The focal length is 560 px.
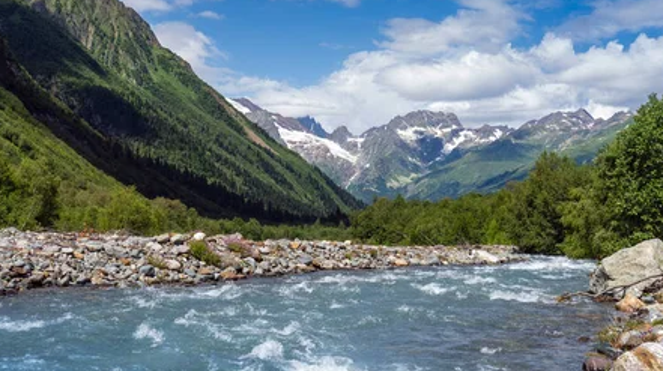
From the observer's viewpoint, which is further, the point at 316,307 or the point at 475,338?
the point at 316,307

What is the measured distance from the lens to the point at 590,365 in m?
15.2

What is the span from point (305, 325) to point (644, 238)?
23193mm

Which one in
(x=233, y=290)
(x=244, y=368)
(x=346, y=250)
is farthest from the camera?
(x=346, y=250)

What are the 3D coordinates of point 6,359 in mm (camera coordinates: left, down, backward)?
(9024, 4845, -15413)

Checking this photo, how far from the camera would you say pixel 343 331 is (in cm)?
2142

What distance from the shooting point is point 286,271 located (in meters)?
37.7

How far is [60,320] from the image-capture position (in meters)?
20.3

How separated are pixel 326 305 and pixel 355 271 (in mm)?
15324

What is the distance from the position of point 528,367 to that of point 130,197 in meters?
57.3

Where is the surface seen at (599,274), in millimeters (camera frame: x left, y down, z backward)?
(-13444, 4465, -28594)

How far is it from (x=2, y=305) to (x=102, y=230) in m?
31.9

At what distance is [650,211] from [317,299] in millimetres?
20625

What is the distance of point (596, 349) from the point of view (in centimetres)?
1707

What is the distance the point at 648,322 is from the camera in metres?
18.5

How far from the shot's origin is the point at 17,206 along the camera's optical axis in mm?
50884

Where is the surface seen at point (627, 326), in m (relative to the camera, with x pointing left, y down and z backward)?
(-9.97, 4.76, -19.18)

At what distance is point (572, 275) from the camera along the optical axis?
40443mm

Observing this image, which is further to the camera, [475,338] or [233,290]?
[233,290]

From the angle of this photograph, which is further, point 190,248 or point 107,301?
point 190,248

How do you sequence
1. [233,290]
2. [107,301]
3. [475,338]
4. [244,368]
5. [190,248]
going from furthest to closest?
[190,248] → [233,290] → [107,301] → [475,338] → [244,368]

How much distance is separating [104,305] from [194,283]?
7784mm

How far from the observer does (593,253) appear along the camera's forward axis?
55077 millimetres
